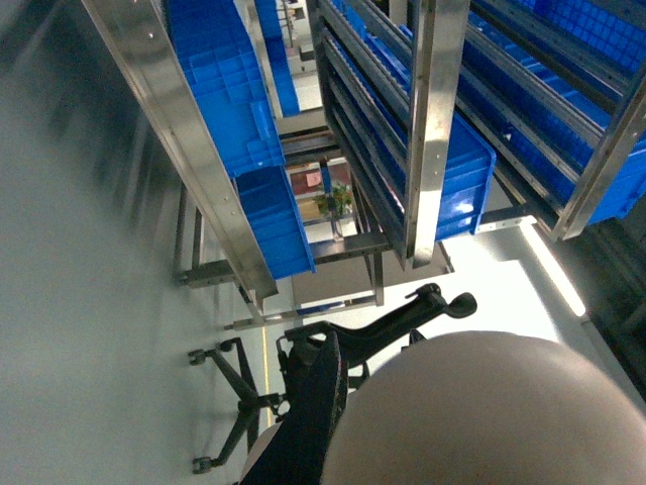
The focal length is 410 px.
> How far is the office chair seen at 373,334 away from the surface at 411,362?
159.9 cm
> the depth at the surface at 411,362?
7.8 cm
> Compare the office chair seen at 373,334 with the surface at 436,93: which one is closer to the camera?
the surface at 436,93
